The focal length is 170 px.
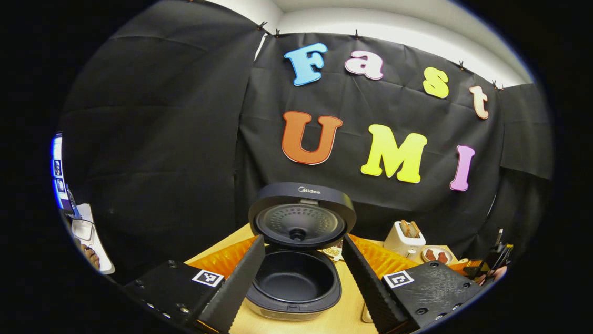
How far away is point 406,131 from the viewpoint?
73.0 centimetres

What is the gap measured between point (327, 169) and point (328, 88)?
0.52 meters

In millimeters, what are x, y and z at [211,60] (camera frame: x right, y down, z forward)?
(-461, -627, 625)

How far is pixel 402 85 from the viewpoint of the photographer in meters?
0.70

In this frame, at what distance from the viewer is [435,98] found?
636mm

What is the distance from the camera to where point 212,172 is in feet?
2.76

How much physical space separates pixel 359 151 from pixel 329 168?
0.609 ft

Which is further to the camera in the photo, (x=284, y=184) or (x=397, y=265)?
(x=284, y=184)

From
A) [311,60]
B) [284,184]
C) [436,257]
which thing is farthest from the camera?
[311,60]

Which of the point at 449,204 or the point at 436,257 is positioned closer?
the point at 436,257

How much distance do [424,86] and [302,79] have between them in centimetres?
73.7

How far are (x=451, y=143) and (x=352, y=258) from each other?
99.5 centimetres

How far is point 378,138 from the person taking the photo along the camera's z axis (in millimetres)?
779

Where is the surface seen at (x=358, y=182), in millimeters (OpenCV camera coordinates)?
(317, 88, 815)

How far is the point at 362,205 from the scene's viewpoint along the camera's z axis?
0.80 metres

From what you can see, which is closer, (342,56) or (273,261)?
(273,261)

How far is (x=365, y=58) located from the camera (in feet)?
2.42

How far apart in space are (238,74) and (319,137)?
2.116ft

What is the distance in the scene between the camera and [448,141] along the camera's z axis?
63.9cm

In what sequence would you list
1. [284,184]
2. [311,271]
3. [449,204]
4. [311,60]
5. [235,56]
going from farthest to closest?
[311,60]
[235,56]
[449,204]
[311,271]
[284,184]

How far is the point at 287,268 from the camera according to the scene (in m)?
0.39

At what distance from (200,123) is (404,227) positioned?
1069mm

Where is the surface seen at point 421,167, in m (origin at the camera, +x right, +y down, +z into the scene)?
(0.668, 0.002, 0.718)
